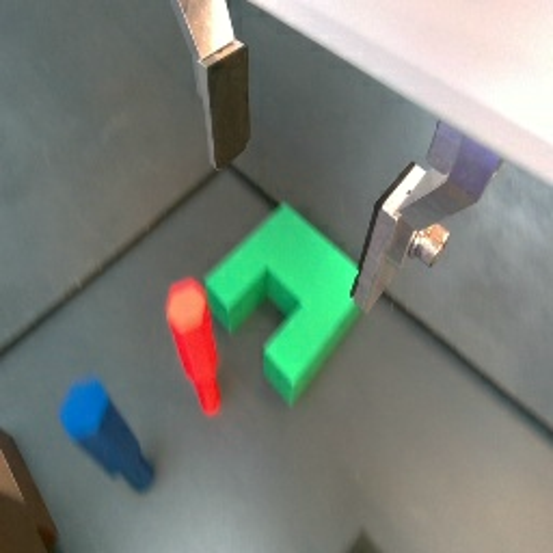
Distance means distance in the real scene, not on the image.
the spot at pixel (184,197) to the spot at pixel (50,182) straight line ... 12.6 centimetres
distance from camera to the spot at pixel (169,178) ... 35.4 centimetres
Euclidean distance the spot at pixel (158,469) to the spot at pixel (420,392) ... 20.6 centimetres
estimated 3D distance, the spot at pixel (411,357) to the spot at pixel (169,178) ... 26.9 centimetres
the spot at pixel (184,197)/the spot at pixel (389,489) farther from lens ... the spot at pixel (184,197)
